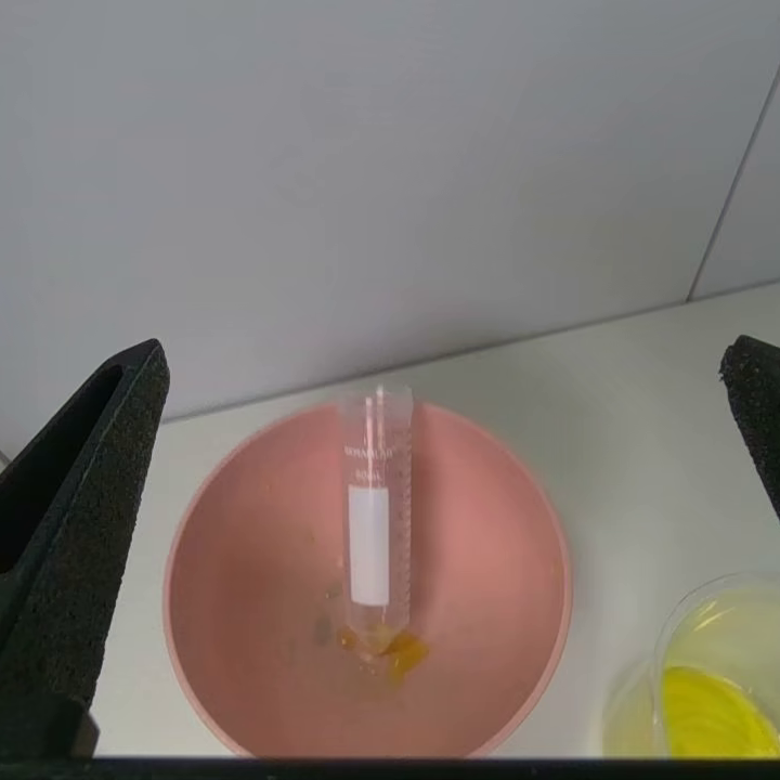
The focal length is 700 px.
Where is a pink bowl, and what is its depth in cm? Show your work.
Pixel: (558, 564)
Edge pixels: (166, 580), (569, 580)
Size in pixels = 569 − 166 = 403 px
Physical size ≈ 14.7 cm
Distance from the camera = focal length × physical size ÷ size in pixels = 700 × 14.7 ÷ 403 = 25.5 cm
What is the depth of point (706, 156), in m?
0.325
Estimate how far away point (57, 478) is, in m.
0.088
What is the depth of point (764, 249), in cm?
39.6
